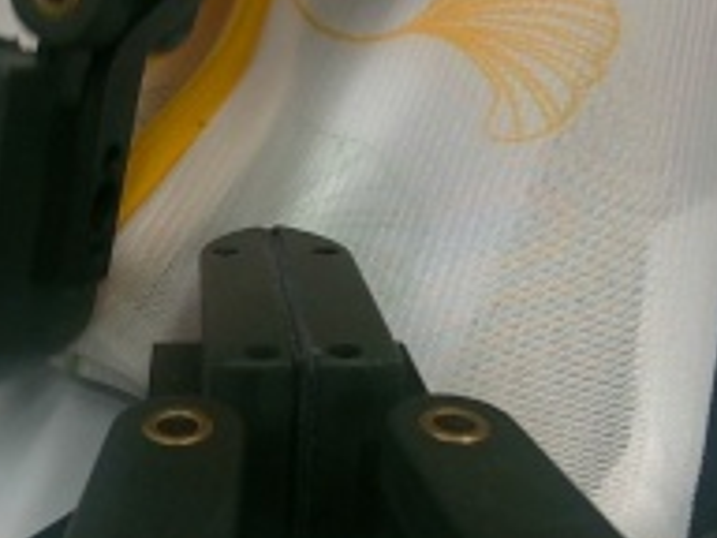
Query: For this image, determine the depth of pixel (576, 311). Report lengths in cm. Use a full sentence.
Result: From the lens, pixel (576, 311) is about 12 centimetres away.
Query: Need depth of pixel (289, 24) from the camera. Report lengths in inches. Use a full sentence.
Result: Pixel (289, 24) has a depth from the camera of 6 inches.
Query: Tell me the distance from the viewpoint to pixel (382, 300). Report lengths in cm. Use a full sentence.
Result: Pixel (382, 300) is at a depth of 12 centimetres.
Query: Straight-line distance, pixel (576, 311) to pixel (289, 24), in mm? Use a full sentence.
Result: Taking depth into account, pixel (576, 311) and pixel (289, 24) are 69 millimetres apart.
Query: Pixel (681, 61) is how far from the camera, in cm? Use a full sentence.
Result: In camera coordinates, pixel (681, 61) has a depth of 15 centimetres.
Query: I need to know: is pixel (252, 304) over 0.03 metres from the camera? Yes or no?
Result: yes
